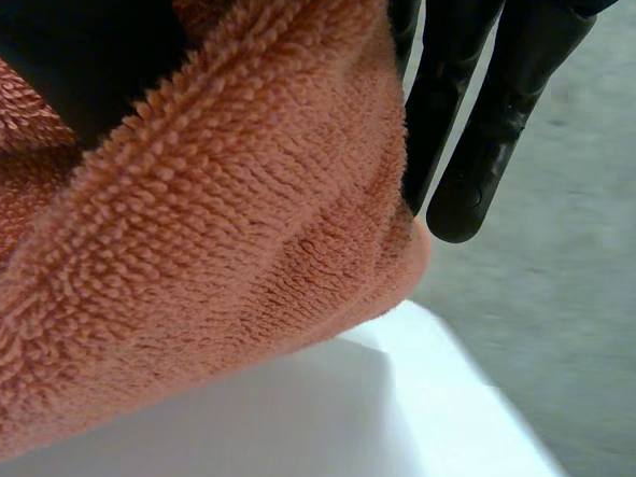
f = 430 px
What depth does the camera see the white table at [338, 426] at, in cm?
20.8 centimetres
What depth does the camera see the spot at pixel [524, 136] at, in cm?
46.0 centimetres
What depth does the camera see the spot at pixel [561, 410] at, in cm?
54.3 centimetres
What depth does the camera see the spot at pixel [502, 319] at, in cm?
51.0 centimetres
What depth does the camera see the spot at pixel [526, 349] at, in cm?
52.0 centimetres
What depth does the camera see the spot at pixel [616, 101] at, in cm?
45.4 centimetres
